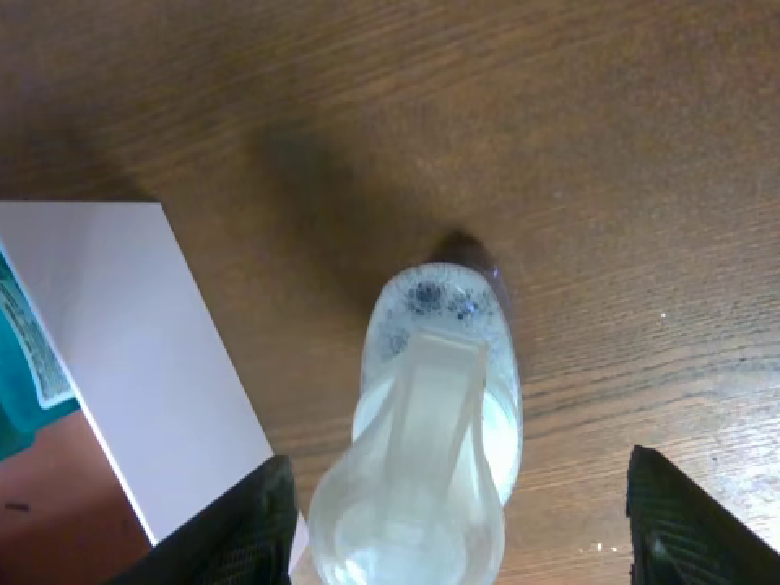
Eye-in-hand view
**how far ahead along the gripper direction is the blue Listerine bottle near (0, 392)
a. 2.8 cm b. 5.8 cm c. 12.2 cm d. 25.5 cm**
b.

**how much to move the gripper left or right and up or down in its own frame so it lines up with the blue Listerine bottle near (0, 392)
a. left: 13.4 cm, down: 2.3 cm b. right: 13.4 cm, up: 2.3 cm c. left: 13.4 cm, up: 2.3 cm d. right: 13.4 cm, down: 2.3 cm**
a.

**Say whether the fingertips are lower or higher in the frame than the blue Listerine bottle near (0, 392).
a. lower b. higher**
a.

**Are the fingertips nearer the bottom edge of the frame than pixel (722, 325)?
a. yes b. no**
a.

